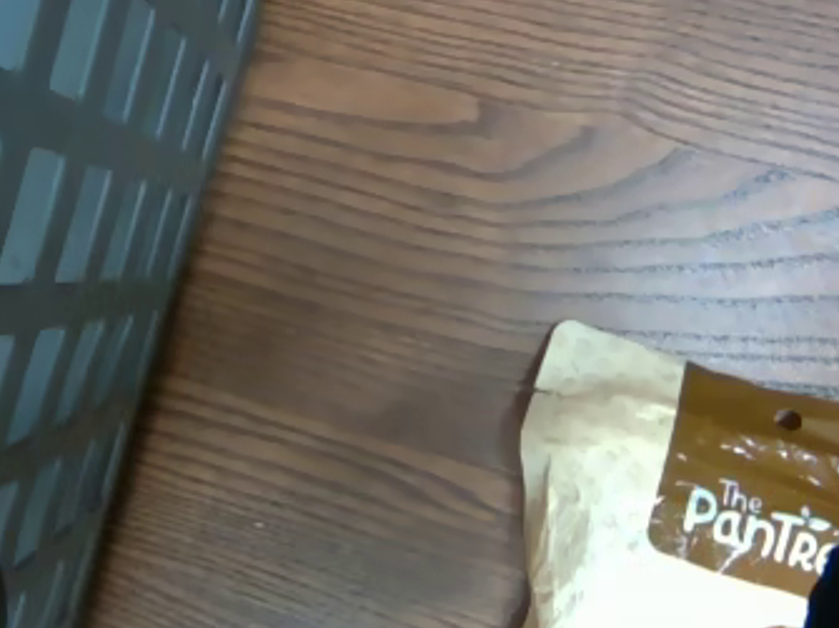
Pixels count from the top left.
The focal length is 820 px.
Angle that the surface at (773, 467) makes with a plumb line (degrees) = 55
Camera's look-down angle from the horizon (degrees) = 84
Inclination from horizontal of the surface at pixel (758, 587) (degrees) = 2
